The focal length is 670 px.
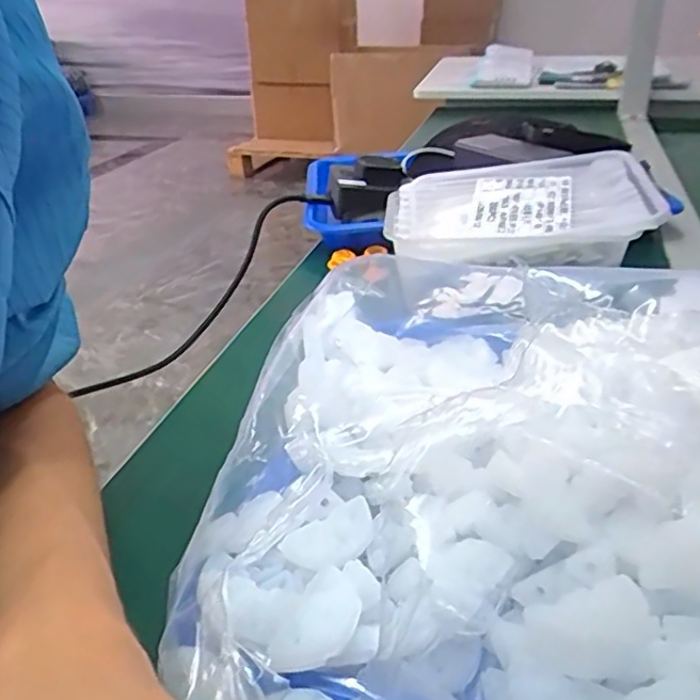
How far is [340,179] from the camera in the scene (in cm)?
62.8

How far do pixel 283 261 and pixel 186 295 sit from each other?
1.420 feet

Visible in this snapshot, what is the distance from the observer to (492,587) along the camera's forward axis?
0.240 m

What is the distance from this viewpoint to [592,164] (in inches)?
20.30

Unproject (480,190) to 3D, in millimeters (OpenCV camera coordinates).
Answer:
(99, -120, 507)

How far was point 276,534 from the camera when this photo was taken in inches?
10.04

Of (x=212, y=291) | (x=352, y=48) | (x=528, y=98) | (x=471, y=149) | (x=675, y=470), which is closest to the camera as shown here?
(x=675, y=470)

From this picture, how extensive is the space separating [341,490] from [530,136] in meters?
0.516

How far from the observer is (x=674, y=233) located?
56.8 cm

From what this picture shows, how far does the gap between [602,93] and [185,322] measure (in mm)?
1316

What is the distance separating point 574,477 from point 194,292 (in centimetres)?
193.3

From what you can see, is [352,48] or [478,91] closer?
[478,91]

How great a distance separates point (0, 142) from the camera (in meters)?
0.196

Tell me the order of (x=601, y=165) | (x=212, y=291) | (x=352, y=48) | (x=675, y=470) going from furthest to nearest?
1. (x=352, y=48)
2. (x=212, y=291)
3. (x=601, y=165)
4. (x=675, y=470)

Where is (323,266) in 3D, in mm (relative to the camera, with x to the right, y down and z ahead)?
(-22, -72, 575)

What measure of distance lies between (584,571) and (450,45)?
256.5 centimetres

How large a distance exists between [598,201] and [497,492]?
0.280 metres

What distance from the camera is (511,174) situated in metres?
0.509

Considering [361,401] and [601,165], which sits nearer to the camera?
[361,401]

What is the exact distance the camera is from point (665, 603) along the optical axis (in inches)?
8.42

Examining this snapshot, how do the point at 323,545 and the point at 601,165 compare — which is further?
the point at 601,165

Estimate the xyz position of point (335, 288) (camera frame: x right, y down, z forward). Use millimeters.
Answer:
(-8, -33, 356)

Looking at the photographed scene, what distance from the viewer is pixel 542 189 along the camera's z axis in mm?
487
